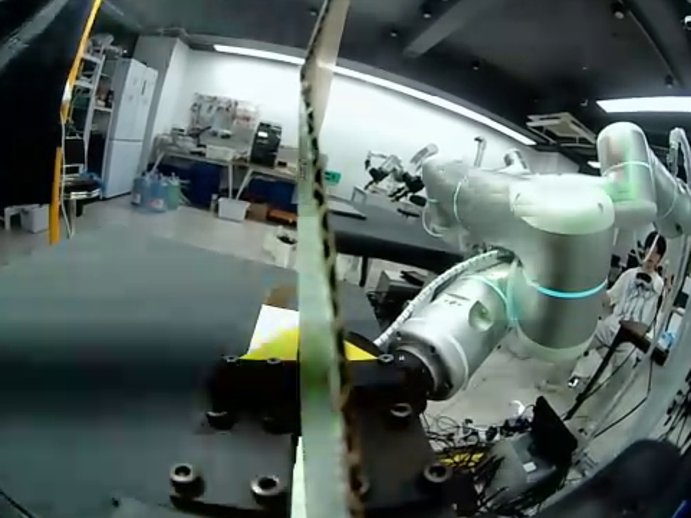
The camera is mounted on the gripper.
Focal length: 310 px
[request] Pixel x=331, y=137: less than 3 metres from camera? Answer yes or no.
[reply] No.
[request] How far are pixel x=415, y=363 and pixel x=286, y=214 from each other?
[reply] Roughly 4.12 metres.
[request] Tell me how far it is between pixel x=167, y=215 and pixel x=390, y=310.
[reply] Roughly 2.78 metres.
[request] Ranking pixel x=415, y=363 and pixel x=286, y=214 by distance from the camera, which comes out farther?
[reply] Pixel x=286, y=214.
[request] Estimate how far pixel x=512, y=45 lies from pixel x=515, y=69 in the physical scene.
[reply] Roughly 0.78 metres.
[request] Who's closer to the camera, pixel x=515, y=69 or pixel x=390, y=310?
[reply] Pixel x=390, y=310.
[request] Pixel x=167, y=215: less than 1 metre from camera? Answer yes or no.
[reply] No.
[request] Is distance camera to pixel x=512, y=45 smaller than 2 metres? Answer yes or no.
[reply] No.
